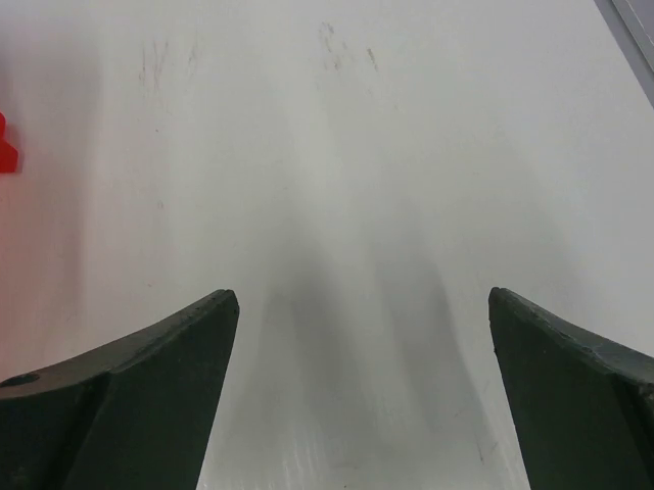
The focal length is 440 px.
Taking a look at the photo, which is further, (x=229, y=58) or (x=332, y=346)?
(x=229, y=58)

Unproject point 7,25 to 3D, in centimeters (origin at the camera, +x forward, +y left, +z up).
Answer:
(23.4, 15.8, 11.0)

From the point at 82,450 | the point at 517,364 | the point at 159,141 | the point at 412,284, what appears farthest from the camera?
the point at 159,141

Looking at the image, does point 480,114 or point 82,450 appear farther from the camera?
point 480,114

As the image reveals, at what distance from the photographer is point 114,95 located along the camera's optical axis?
0.222 metres

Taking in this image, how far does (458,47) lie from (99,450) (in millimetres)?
248

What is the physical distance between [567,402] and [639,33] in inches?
12.43

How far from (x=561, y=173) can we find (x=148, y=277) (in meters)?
0.202

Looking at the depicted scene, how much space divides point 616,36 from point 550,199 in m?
0.147

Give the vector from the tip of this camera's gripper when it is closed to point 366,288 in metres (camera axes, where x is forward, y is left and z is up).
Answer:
(0.043, -0.006, -0.002)

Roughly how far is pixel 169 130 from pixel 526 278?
0.181 meters

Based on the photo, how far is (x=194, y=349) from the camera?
11.5cm

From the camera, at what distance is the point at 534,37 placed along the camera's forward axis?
9.81 inches

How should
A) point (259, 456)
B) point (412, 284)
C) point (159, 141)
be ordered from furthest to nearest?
point (159, 141) → point (412, 284) → point (259, 456)

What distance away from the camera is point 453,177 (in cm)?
21.3

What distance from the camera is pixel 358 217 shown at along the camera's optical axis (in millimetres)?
203

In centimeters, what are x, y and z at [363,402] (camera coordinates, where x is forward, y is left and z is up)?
(17.5, -1.5, -6.3)

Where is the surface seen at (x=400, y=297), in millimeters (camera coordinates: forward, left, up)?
(190, -32, -23)

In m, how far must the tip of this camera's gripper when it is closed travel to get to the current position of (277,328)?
0.050

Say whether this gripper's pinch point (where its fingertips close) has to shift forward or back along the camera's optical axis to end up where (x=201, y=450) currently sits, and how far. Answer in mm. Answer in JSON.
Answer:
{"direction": "back", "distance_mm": 27}

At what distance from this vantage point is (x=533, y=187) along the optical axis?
213 mm

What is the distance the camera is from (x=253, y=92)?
8.90 inches

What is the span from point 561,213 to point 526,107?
0.064m

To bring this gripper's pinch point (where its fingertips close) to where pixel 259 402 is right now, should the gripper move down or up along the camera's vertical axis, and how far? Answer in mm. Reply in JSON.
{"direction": "down", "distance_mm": 44}

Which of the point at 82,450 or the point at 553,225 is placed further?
the point at 553,225

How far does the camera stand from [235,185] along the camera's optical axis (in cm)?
20.7

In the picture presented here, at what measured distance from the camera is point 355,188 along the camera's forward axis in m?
0.209
